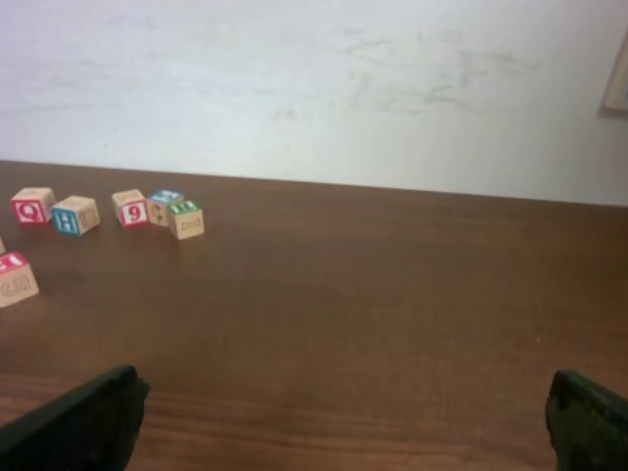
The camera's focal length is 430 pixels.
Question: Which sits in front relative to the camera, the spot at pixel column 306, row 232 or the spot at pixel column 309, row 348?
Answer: The spot at pixel column 309, row 348.

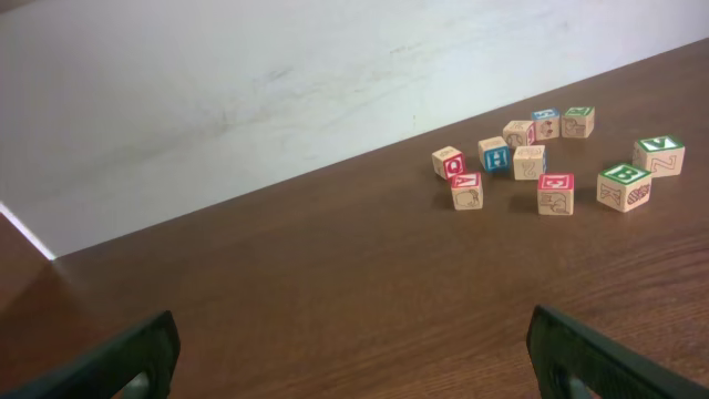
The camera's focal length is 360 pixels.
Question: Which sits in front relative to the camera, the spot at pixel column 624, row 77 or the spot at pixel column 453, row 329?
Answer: The spot at pixel column 453, row 329.

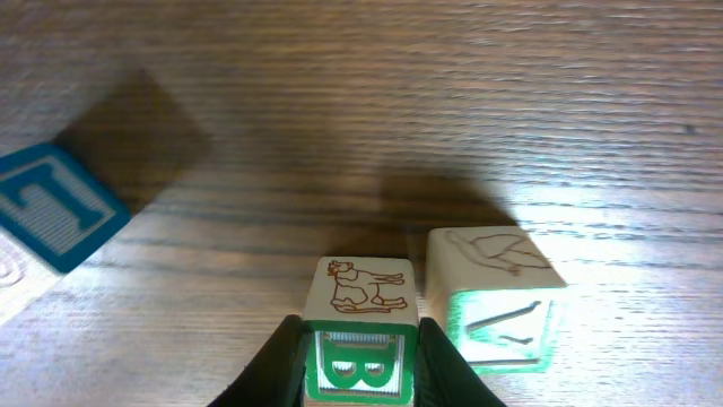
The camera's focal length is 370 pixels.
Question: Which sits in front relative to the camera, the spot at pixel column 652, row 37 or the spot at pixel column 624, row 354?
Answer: The spot at pixel column 652, row 37.

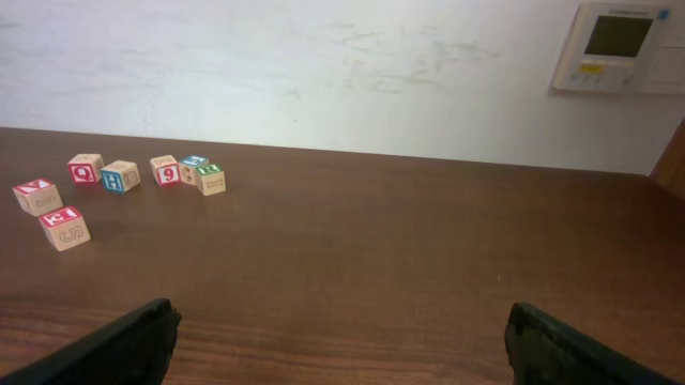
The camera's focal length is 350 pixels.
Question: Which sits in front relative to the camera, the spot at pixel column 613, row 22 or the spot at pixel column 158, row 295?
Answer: The spot at pixel column 158, row 295.

